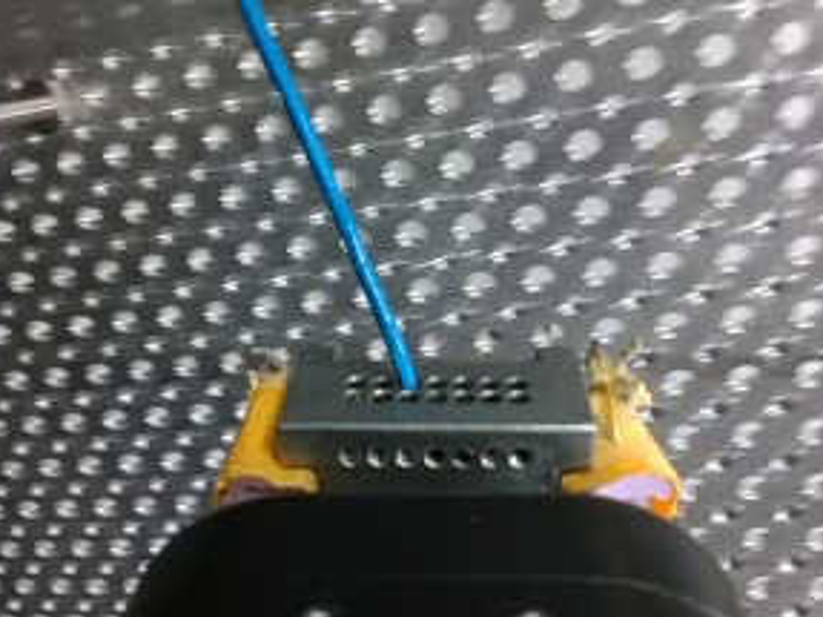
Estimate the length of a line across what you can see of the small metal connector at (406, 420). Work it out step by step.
True size: about 4.4 cm
Edges: (279, 420), (592, 420)
Apparent size = 592 - 279 = 313 px
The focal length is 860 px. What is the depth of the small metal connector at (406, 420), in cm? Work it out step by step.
Depth = focal length * true size / apparent size = 860 * 4.4 / 313 = 12.1 cm
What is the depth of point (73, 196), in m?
0.313
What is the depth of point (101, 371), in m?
0.341
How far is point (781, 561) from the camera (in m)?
0.296
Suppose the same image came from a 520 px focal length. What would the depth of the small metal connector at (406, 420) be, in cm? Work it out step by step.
Depth = focal length * true size / apparent size = 520 * 4.4 / 313 = 7.3 cm
